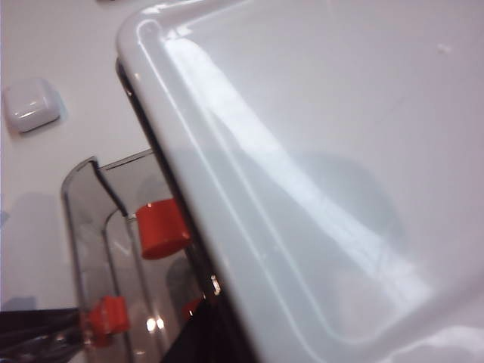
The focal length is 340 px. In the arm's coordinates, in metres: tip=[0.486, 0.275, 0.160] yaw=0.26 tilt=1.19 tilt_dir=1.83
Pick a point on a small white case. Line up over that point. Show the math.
Small white case: at (31, 100)
Where the gripper would land: (214, 314)
Gap right in the picture ≈ -0.188 m
Gap up in the picture ≈ 0.209 m
Picture right, in the arm's axes = (cos(yaw), sin(yaw)) = (cos(0.26), sin(0.26)) = (0.966, 0.257)
Picture up, in the arm's axes = (-sin(yaw), cos(yaw)) = (-0.257, 0.966)
Move = gap right × picture right + gap up × picture up = -0.188 × (0.966, 0.257) + 0.209 × (-0.257, 0.966) = (-0.235, 0.154) m
Goal = tip + move = (0.486, 0.275) + (-0.235, 0.154) = (0.251, 0.429) m
Length of the move = √((-0.235)² + 0.154²) = 0.281 m
Lined up to begin with (within 0.02 m)? 0.281 ≥ 0.02, so no
